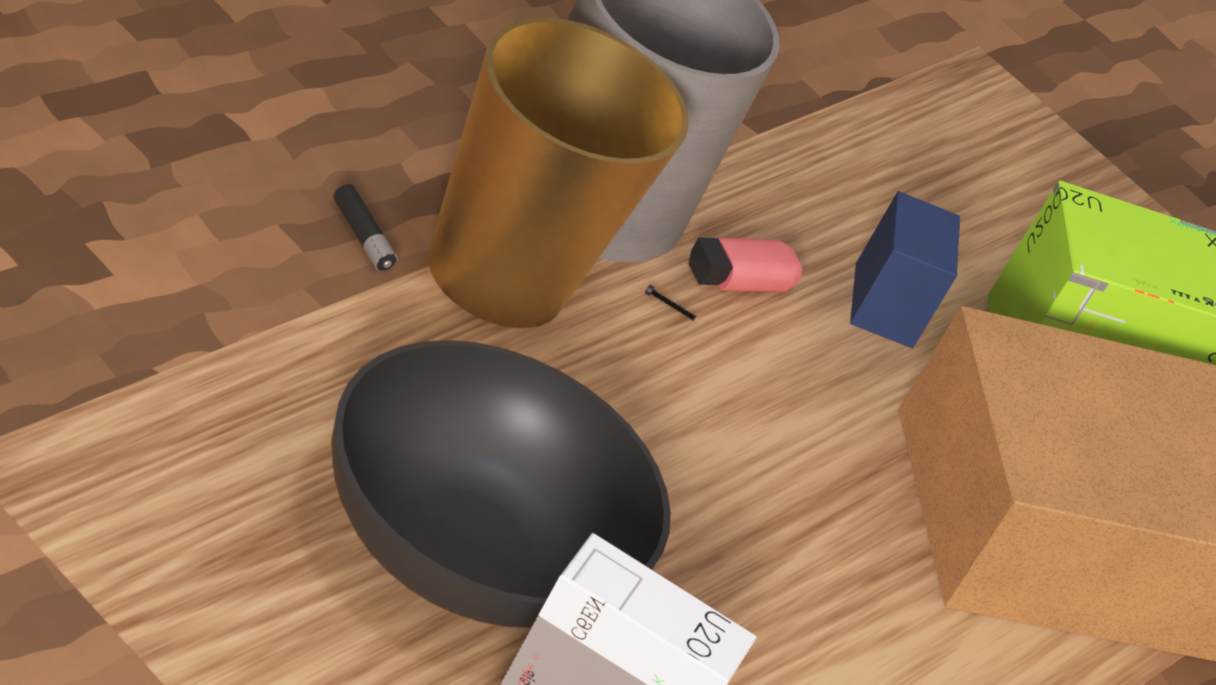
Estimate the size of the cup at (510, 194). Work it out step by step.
Real size ~ 13.1 cm
Edge pixels: (442, 289), (622, 41)
Size in pixels = sqrt((622 - 442)**2 + (289 - 41)**2) = 306 px
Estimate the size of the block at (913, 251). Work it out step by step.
Real size ~ 6.5 cm
Edge pixels: (880, 335), (932, 204)
Size in pixels = sqrt((932 - 880)**2 + (335 - 204)**2) = 141 px
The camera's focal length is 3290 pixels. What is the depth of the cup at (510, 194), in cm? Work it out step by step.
Depth = focal length * real size / size in pixels = 3290 * 13.1 / 306 = 140.8 cm
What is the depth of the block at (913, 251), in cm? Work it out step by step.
Depth = focal length * real size / size in pixels = 3290 * 6.5 / 141 = 151.7 cm
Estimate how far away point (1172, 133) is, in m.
1.739
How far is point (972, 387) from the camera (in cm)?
140.8
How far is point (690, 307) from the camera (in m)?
1.472
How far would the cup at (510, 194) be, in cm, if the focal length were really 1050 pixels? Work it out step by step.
Depth = focal length * real size / size in pixels = 1050 * 13.1 / 306 = 45.0 cm
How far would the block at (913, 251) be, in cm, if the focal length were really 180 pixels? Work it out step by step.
Depth = focal length * real size / size in pixels = 180 * 6.5 / 141 = 8.3 cm
